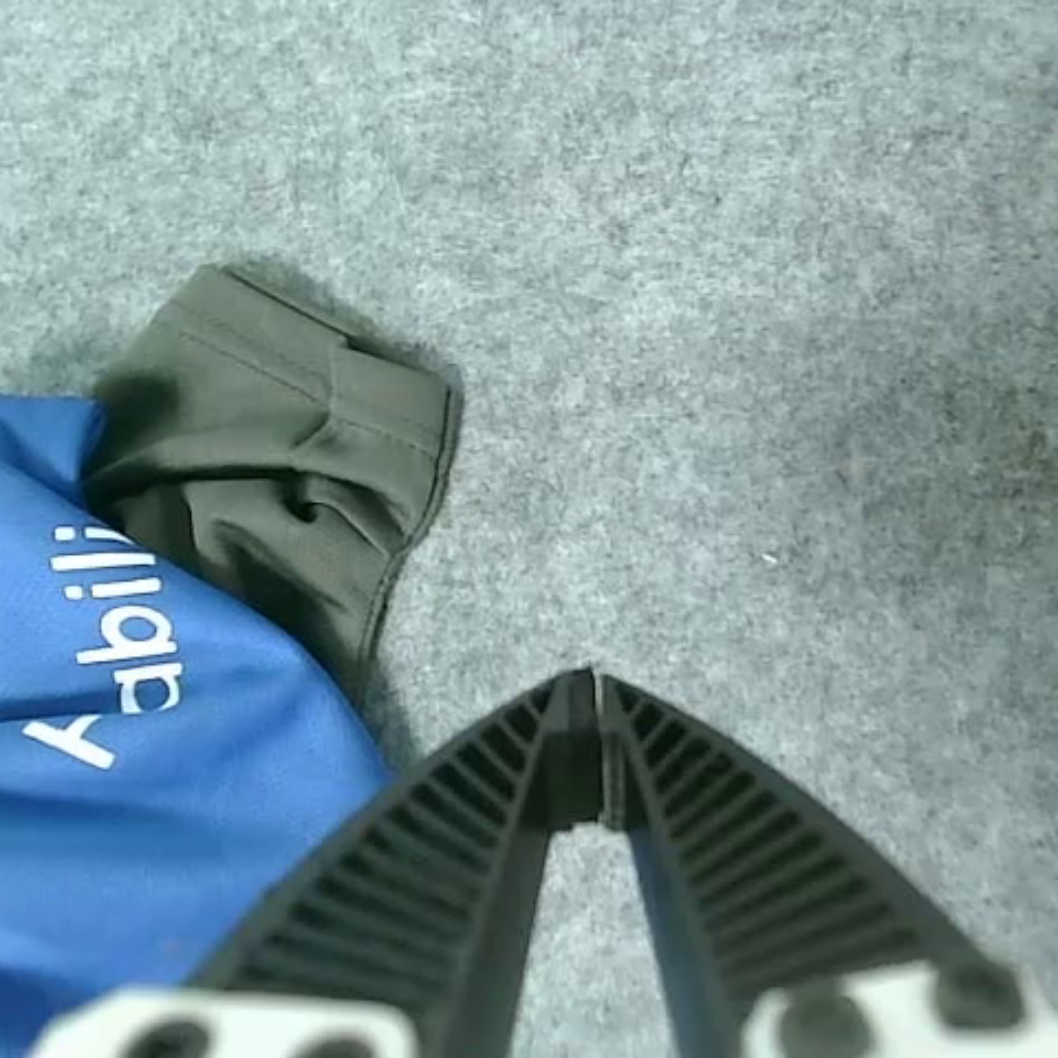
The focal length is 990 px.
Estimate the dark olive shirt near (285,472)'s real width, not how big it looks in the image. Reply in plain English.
My estimate is 8.5 cm.
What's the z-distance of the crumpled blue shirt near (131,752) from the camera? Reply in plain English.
Somewhere near 20.1 cm.
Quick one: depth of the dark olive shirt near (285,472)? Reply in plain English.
I'd estimate 22.1 cm.
